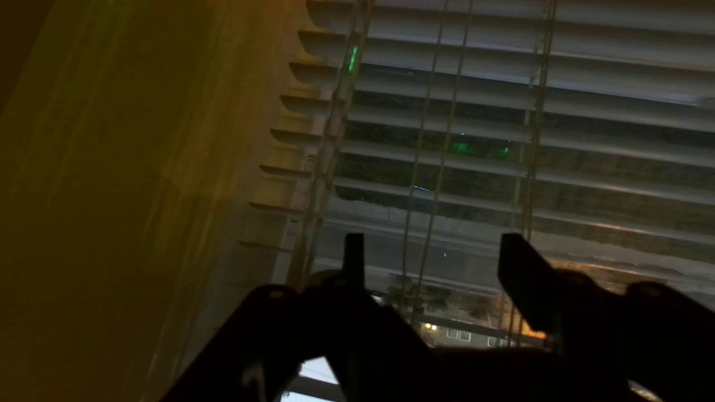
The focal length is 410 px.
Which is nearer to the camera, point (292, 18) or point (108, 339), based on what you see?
point (108, 339)

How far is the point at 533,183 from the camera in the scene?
209 mm

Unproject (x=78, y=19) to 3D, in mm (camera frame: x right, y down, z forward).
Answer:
(-131, -86, 192)

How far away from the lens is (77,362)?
0.167m

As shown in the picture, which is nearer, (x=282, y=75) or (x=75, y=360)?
(x=75, y=360)

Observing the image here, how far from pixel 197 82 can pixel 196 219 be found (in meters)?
0.064

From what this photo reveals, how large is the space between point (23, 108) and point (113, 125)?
0.039 metres

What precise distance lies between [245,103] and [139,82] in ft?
0.156

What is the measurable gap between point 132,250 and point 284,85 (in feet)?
0.357

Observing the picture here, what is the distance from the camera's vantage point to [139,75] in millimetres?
189

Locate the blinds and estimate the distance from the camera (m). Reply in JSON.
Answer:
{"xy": [614, 39], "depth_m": 0.203}

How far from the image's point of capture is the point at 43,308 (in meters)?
0.168

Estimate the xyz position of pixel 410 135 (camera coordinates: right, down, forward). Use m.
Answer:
(0.027, -0.036, 0.216)

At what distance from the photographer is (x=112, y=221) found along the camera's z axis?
0.177m

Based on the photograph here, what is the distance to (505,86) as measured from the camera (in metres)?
0.213

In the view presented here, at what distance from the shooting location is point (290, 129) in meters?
0.216

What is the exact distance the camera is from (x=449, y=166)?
21.3 centimetres
